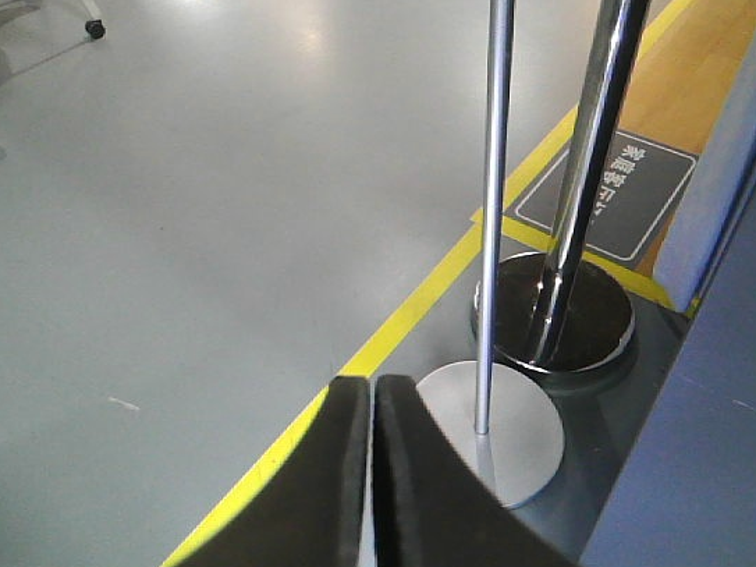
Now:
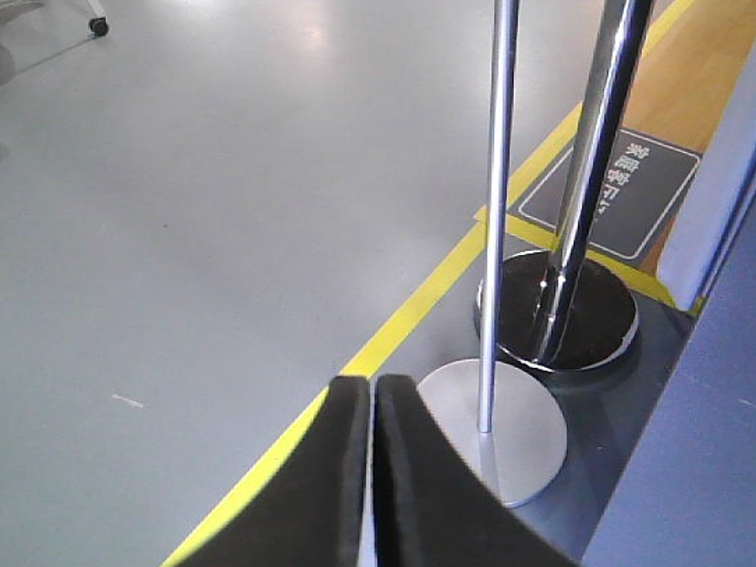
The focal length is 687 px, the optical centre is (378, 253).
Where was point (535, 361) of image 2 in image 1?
[532, 363]
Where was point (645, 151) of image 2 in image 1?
[641, 152]
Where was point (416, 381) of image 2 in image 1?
[415, 381]
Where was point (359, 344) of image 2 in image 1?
[358, 345]
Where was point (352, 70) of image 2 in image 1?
[349, 72]
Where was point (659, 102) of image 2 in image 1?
[655, 104]
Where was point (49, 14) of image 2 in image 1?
[45, 17]
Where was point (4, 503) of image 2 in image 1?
[1, 506]
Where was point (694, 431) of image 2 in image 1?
[690, 431]
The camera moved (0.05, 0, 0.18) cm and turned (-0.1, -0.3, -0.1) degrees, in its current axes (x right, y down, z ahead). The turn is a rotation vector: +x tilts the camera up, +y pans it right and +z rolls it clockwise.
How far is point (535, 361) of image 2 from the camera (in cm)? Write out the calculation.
Match in image 1: (532, 363)
Lens distortion: small
Without the rotation = (532, 363) rotated by (0.1, 0.3, 0.1) degrees = (536, 362)
Parallax in x = 536 - 535 = 1 px, too small to triangulate
Depth by eye: about 123.8 cm
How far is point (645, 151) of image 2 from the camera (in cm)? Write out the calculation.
Match in image 1: (641, 152)
Lens distortion: small
Without the rotation = (641, 152) rotated by (0.1, 0.3, 0.1) degrees = (645, 151)
Parallax in x = 645 - 645 = 0 px, too small to triangulate
Depth by eye: about 173.0 cm
